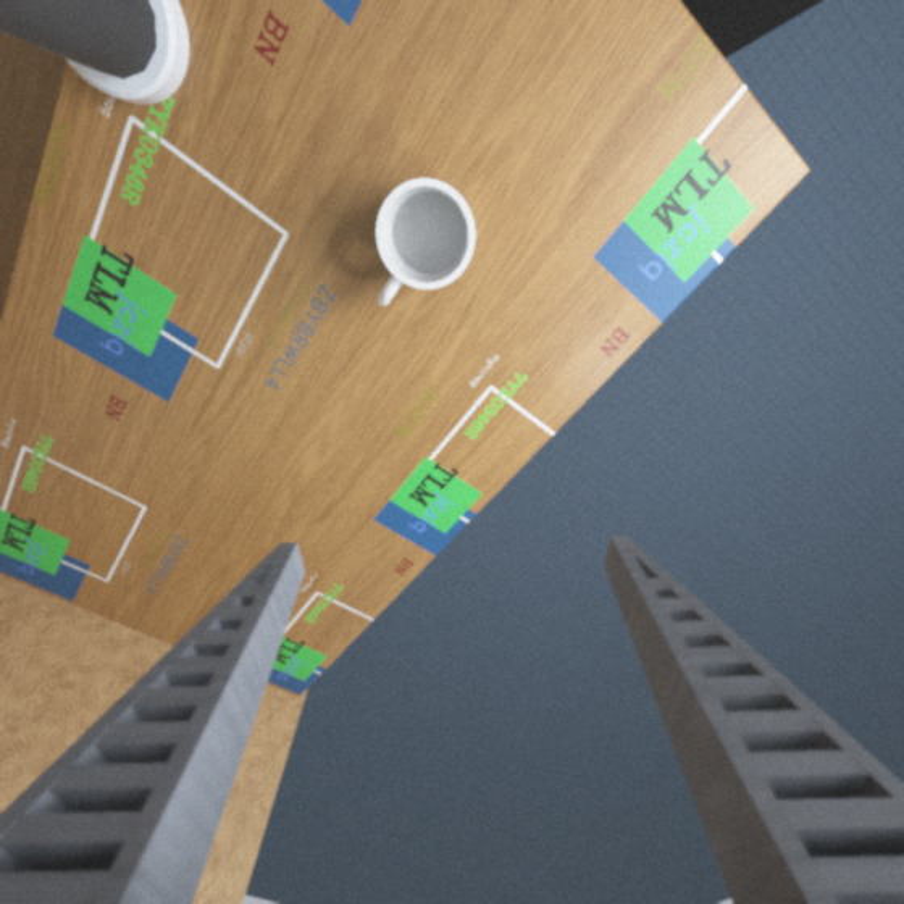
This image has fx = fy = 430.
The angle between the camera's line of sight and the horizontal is 62 degrees.
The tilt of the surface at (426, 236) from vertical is 90 degrees.
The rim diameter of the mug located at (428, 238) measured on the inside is 0.064m.
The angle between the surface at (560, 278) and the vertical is 90 degrees.
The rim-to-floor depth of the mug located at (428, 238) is 0.060m.
